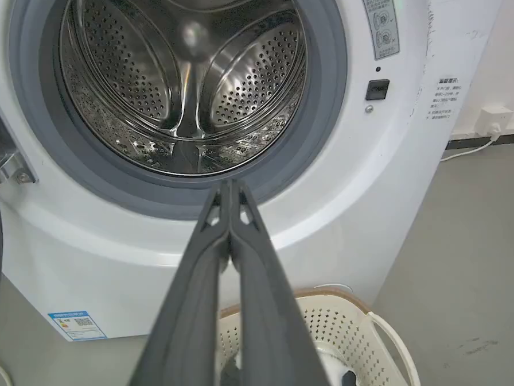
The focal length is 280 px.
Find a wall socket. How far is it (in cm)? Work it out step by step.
Location: (495, 114)
Endpoints: (486, 136), (499, 105)
Size in pixels = sqrt((499 - 486)^2 + (136 - 105)^2) = 34 px
Physical size ≈ 10.8 cm
Depth = focal length * physical size / size in pixels = 280 * 10.8 / 34 = 88.9 cm
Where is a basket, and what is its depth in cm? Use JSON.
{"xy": [342, 323], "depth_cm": 48.1}
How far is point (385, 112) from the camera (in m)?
0.315
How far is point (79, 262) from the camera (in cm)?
39.8
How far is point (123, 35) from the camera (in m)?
0.601
